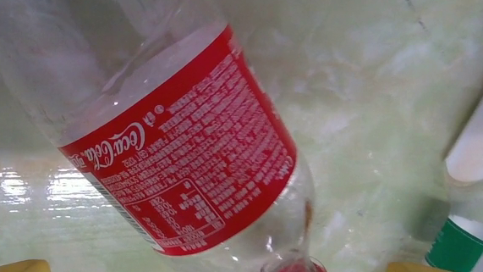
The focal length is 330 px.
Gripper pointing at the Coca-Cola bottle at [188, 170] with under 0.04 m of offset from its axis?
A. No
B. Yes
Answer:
B
